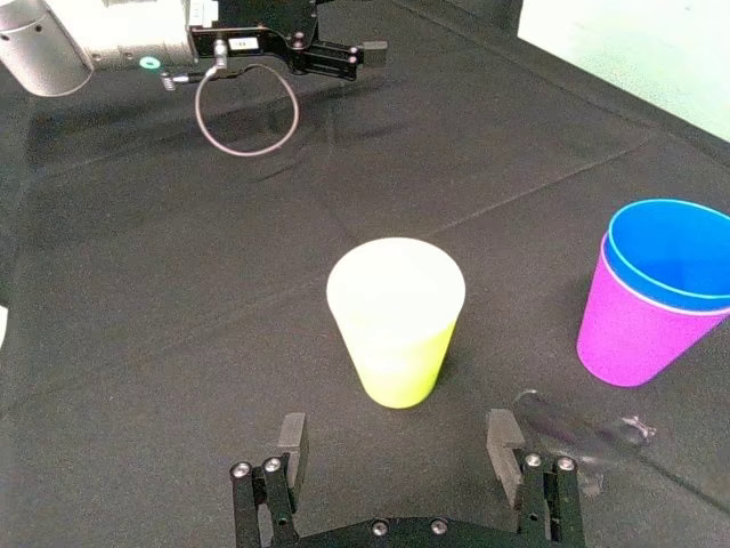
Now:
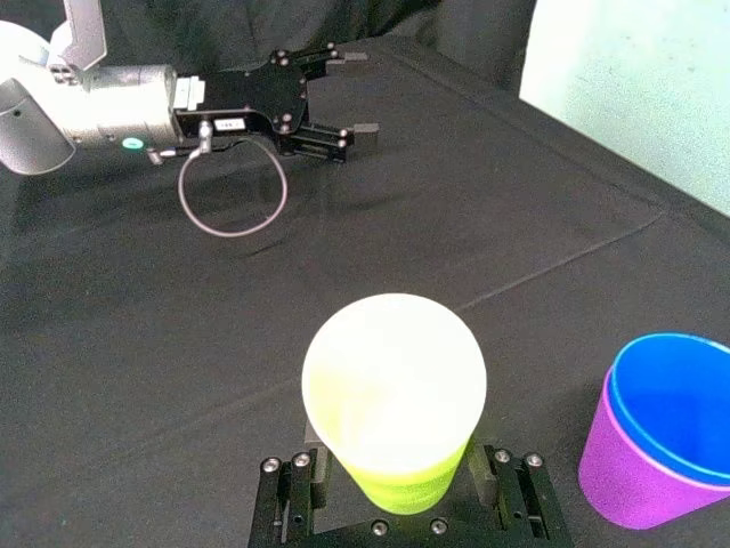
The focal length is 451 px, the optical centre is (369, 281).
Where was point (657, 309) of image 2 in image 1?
hidden
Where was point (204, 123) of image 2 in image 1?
[219, 42]
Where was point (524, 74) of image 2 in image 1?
[521, 16]
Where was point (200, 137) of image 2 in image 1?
[215, 55]
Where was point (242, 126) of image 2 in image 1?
[255, 45]
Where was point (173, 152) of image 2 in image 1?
[186, 78]
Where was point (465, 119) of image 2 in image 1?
[465, 55]
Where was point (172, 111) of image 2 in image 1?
[188, 29]
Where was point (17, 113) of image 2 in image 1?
[38, 28]
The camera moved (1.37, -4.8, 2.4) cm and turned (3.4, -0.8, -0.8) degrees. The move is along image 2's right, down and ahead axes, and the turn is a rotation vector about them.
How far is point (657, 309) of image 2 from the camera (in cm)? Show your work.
In image 1: hidden, so can't triangulate
Depth by eye ≈ 32.3 cm
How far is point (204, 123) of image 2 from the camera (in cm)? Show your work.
In image 1: (219, 42)
Lens distortion: small
With the camera's turn undone = (219, 42) rotated by (-3.4, 0.8, 0.8) degrees = (233, 74)
Disparity in y = 74 - 123 = -49 px
Pixels from centre = 74 - 281 = -207 px
Depth = (focal length × move down - pixels from centre × move ahead) / disparity = (451 × (-4.8) - (-207) × 2.4) / (-49) = (-2164.8 - (-496.8)) / (-49) = -1668 / (-49) = 34.0 cm
